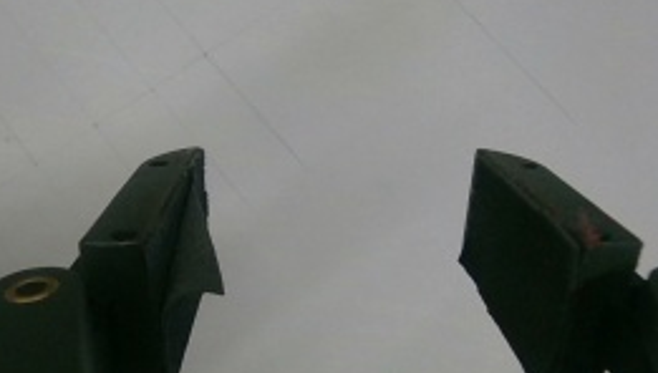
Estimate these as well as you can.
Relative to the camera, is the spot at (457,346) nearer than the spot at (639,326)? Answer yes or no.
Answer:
no
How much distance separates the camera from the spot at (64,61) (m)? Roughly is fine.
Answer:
0.25
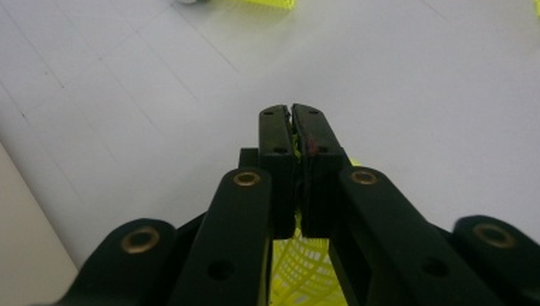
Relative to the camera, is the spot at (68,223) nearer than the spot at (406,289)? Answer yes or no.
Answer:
no
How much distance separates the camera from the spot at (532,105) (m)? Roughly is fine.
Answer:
0.17
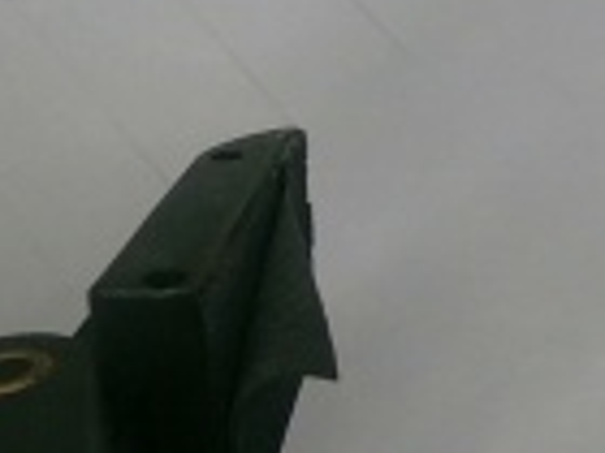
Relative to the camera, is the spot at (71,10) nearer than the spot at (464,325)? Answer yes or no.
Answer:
no
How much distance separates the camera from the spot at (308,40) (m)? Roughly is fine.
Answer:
0.23
